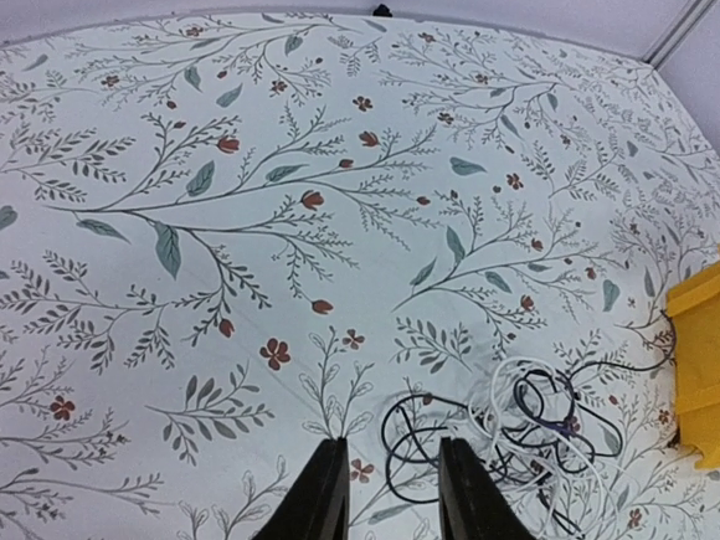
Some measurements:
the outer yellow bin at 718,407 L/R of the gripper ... Right.
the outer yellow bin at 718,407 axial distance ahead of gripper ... 3.9 inches.
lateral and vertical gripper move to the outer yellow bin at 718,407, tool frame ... 9.6 inches right; 5.1 inches down.
